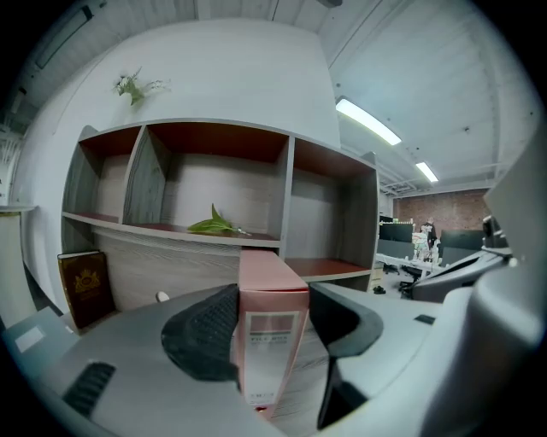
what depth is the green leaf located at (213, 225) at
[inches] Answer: Close to 9.4 inches.
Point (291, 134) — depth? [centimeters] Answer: Somewhere near 22.4 centimeters.
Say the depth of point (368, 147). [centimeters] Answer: Roughly 211.1 centimeters from the viewpoint.
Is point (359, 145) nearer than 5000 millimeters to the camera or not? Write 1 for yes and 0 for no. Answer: 1
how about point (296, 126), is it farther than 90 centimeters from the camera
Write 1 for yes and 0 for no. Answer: 0
